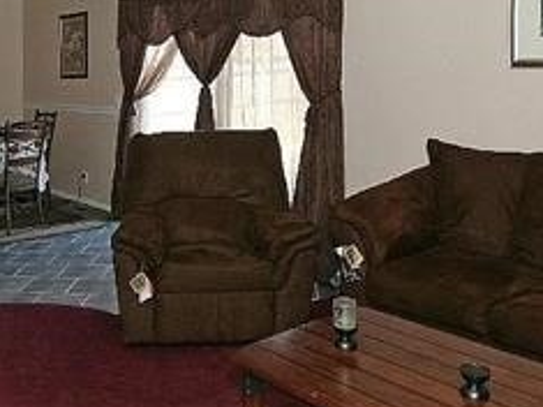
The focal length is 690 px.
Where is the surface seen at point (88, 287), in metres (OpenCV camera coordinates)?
(-1.28, 0.56, 4.82)

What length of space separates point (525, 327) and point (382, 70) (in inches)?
79.3

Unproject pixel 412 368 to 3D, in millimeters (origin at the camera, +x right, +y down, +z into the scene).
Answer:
(448, 527, 2517)

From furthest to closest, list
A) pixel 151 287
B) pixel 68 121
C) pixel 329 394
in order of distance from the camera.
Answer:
pixel 68 121 → pixel 151 287 → pixel 329 394

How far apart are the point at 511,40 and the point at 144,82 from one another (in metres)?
3.62

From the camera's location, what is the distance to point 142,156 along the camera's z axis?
443 cm

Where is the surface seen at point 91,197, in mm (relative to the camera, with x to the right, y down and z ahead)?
(-2007, -80, 7517)

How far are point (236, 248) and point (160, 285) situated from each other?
54 cm

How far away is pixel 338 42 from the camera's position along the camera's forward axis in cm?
478

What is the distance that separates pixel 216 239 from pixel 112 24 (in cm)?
370

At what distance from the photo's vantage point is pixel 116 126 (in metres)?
7.02

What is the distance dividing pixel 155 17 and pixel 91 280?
2602 millimetres

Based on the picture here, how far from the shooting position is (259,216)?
165 inches

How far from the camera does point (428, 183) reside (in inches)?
160

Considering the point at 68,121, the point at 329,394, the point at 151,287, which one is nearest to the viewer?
the point at 329,394

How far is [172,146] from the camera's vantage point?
14.7 feet

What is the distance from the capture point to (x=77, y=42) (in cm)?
744

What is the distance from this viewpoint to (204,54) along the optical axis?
581 cm

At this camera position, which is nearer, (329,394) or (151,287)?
(329,394)

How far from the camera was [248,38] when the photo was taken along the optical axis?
5603 mm

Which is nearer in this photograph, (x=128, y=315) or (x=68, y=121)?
(x=128, y=315)

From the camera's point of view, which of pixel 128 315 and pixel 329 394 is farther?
pixel 128 315

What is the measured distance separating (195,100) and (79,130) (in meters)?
1.86
